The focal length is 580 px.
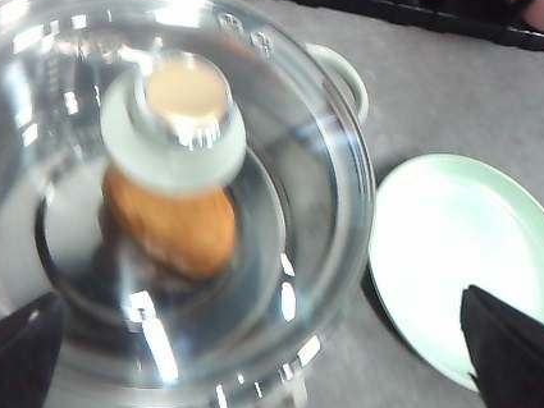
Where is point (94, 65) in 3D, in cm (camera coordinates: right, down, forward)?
(-11.1, -8.7, 36.0)

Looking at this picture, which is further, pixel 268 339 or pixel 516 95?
pixel 516 95

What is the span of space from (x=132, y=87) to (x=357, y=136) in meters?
0.151

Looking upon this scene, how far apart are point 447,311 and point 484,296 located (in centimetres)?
39.2

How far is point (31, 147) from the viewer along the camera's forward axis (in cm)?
36.8

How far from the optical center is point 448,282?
507 millimetres

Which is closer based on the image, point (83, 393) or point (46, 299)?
point (46, 299)

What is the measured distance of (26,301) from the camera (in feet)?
1.145

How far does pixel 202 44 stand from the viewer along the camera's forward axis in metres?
0.354

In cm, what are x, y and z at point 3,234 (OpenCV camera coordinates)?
(-16.3, 1.8, 35.6)

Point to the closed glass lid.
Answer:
(13, 179)

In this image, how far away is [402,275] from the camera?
496 millimetres

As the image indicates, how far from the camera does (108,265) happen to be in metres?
0.382

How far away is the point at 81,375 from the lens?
260mm

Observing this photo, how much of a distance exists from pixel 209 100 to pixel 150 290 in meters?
0.168

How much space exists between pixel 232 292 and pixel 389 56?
336 millimetres

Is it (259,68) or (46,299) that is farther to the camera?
(259,68)

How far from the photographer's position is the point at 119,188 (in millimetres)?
334
